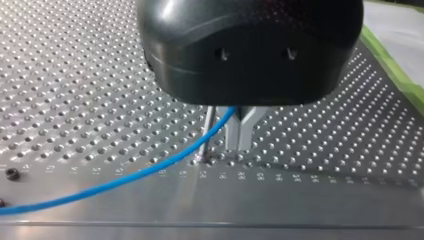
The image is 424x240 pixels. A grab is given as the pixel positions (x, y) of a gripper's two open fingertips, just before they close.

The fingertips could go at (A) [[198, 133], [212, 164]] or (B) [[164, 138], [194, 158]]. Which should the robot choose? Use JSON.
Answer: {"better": "A", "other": "finger_hits_object"}

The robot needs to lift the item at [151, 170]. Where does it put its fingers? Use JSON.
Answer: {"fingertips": [[147, 162], [152, 188]]}

